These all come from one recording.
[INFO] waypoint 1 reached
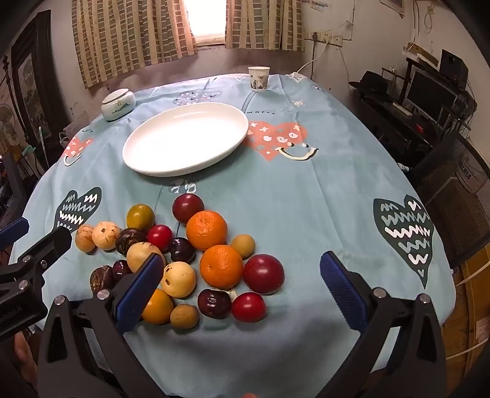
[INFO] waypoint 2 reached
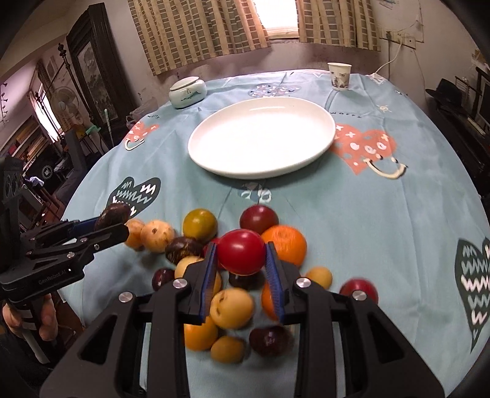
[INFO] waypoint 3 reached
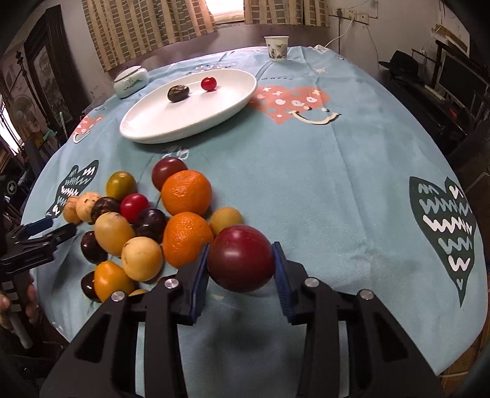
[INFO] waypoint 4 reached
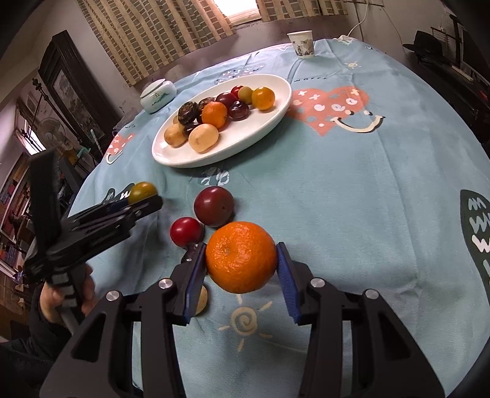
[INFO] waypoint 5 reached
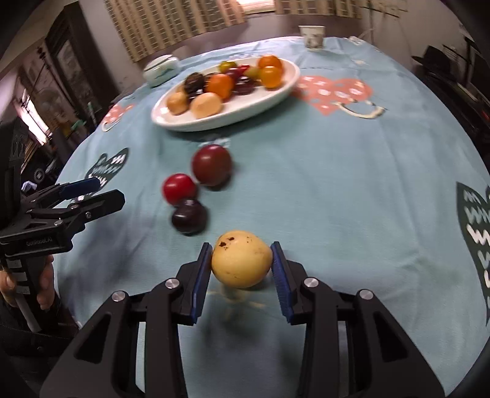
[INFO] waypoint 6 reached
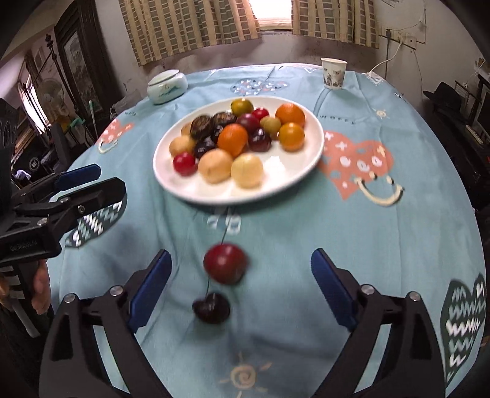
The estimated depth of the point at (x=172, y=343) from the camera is 13cm.
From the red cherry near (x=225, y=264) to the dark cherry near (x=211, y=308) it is 4cm.
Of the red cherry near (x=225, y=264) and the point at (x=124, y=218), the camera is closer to the red cherry near (x=225, y=264).
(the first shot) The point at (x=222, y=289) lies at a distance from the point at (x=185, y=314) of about 5cm.
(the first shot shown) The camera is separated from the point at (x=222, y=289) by 18cm.
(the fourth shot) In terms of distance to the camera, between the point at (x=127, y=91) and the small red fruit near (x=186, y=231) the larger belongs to the point at (x=127, y=91).
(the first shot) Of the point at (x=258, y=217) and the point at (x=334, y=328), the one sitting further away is the point at (x=258, y=217).
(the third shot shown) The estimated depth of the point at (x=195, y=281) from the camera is 8cm.
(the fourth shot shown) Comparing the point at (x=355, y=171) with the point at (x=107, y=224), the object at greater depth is the point at (x=355, y=171).
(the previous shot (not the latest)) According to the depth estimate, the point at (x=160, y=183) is 21cm from the camera.
